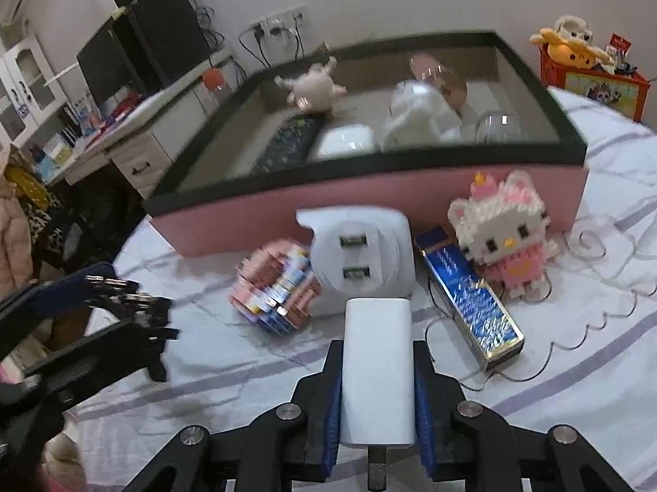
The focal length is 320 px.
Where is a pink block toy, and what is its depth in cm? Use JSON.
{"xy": [277, 287], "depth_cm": 15.6}
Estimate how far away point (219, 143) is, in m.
0.264
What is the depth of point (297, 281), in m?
0.155
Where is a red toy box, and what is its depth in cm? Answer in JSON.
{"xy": [599, 81], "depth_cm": 61.5}
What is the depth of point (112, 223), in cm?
118.0
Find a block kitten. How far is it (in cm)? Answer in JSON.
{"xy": [506, 232], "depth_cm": 12.9}
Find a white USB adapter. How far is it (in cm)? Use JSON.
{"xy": [360, 253], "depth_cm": 12.3}
